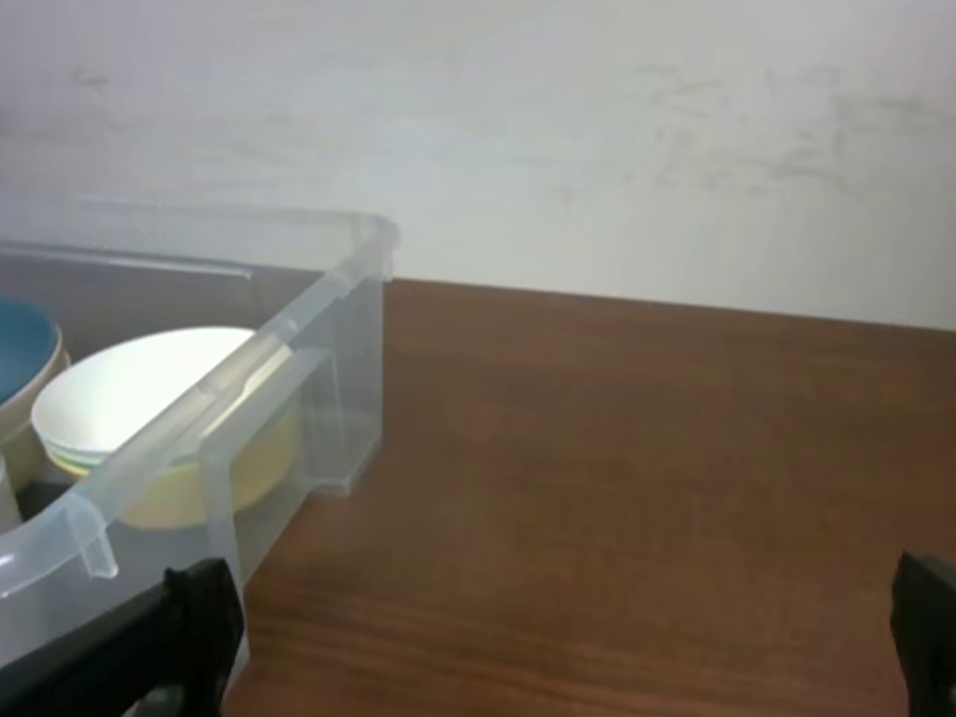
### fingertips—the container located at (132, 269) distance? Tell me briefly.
Around 411 millimetres to the container located at (132, 269).

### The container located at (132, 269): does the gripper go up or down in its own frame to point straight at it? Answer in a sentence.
It's down in the gripper's frame.

